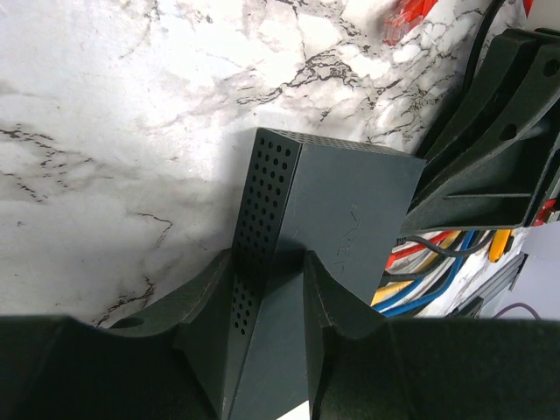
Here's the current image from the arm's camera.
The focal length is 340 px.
- If we only count the gripper's forward direction, how far is the red plug at pixel x=411, y=17 from the fingertips, in mm?
- 95 mm.
- In order to align with the red plug at pixel x=411, y=17, should the arm translate left or right?
- Right.
